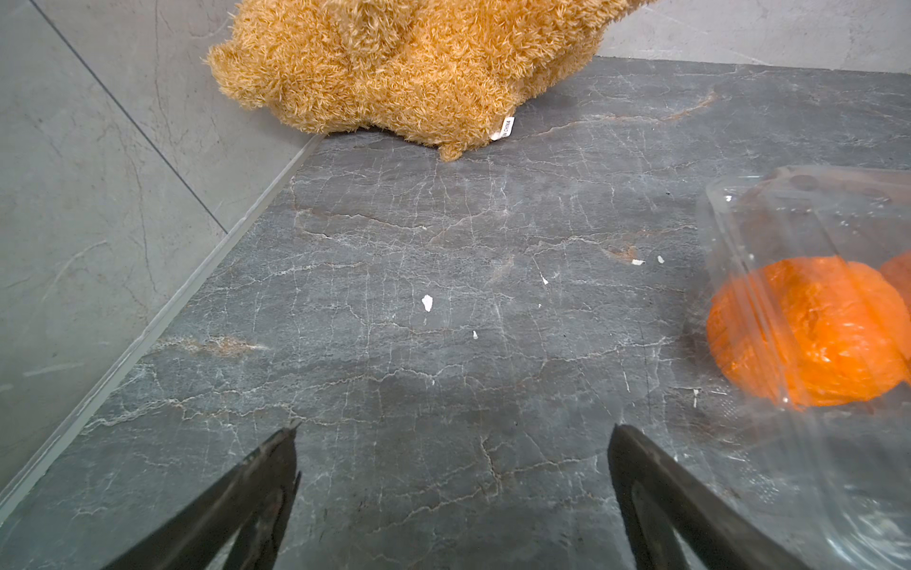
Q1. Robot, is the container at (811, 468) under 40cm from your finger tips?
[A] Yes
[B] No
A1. [A] Yes

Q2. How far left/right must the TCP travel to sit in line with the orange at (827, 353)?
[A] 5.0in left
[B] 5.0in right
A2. [B] 5.0in right

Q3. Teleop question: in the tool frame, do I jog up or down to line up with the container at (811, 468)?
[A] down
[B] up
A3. [A] down

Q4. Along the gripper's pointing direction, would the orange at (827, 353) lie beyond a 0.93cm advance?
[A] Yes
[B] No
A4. [A] Yes

